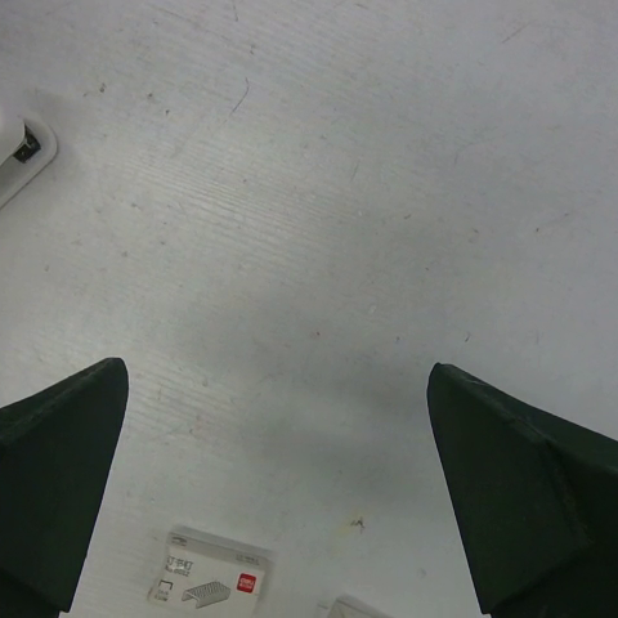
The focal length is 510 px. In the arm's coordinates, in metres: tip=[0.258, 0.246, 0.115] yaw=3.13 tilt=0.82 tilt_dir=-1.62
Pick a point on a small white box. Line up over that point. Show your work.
Small white box: at (214, 576)
Spot straight below the gripper: (270, 333)
Offset right in the image: about -0.029 m
Offset up in the image: about -0.120 m
Image right, in the arm's axes = (cos(yaw), sin(yaw)) = (cos(3.13), sin(3.13)) = (-1.000, 0.012)
Image up, in the arm's axes = (-sin(yaw), cos(yaw)) = (-0.012, -1.000)
Move = offset right * image right + offset up * image up = -0.029 * (-1.000, 0.012) + (-0.120) * (-0.012, -1.000) = (0.030, 0.120) m
Target = tip + move = (0.258, 0.246) + (0.030, 0.120) = (0.288, 0.366) m
Distance to move = sqrt(0.030^2 + 0.120^2) = 0.124 m
Lined up before the move (within 0.02 m)? 0.124 >= 0.02, so no
